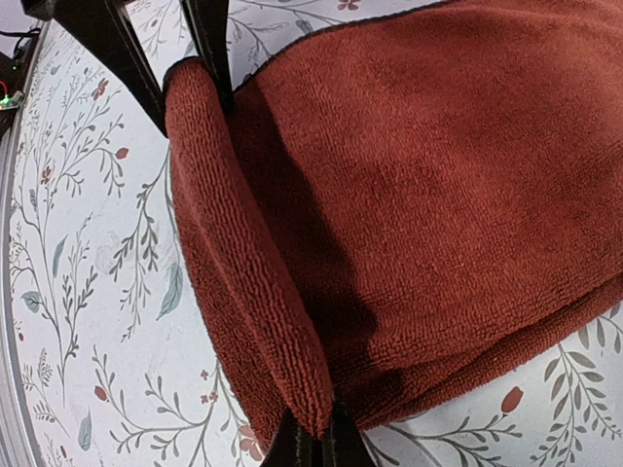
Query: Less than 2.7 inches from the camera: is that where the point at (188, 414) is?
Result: no
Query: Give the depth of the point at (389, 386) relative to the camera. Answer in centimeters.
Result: I'd estimate 9.0 centimeters.
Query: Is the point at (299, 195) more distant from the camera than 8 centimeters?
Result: yes
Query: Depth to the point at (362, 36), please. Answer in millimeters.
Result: Depth: 120 millimeters.
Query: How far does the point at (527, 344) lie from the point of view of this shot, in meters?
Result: Approximately 0.083 meters.
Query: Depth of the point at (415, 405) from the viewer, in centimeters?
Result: That's 9.0 centimeters.
